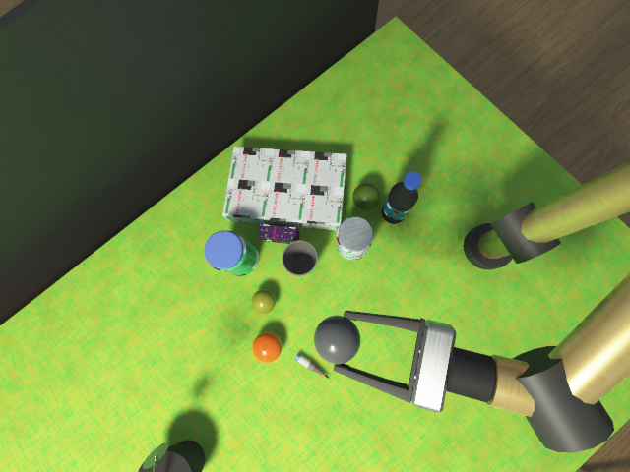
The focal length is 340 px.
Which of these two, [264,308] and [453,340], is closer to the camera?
[453,340]

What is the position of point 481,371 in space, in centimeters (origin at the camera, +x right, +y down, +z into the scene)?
(20.5, 16.6, 42.0)

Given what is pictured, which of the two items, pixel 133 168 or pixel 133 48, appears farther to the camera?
pixel 133 168

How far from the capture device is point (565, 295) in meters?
0.79

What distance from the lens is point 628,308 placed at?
0.36 m

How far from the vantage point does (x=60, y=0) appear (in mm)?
497

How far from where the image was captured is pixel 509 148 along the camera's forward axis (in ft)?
2.85

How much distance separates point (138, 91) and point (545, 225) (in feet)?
2.66

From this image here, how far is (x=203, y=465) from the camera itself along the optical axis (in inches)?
29.69

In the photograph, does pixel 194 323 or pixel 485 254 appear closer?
pixel 485 254

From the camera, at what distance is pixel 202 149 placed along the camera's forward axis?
993 millimetres

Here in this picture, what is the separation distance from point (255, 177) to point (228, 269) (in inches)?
9.74

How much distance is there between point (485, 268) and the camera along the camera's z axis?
2.622 feet

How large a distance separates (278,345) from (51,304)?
59.9 centimetres

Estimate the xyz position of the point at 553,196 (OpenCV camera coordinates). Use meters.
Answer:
(0.585, -0.098, 0.838)

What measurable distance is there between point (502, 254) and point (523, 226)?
0.12 m

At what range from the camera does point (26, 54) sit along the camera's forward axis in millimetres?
521
